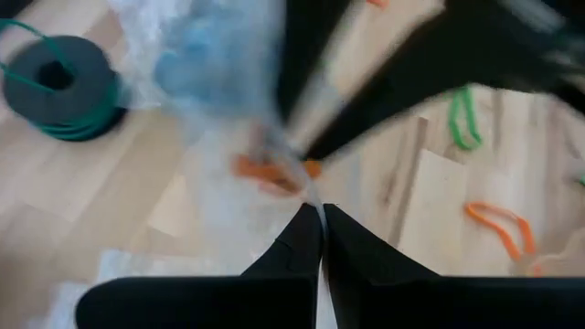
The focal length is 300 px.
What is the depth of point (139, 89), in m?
0.237
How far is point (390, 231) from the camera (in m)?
0.233
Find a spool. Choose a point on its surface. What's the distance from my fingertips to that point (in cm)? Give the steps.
Where the fingertips would meet: at (322, 218), depth ≈ 11.0 cm
Spool: at (61, 87), depth ≈ 20.1 cm
Ahead = object depth - fingertip depth = 20.1 - 11.0 = 9.1 cm
Right of the fingertips ≈ -17.1 cm
Down from the fingertips ≈ -7.4 cm
Total distance = sqrt(ahead^2 + right^2 + down^2) = sqrt(9.1^2 + (-17.1)^2 + (-7.4)^2) = 20.7 cm
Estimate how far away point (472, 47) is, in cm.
7.0
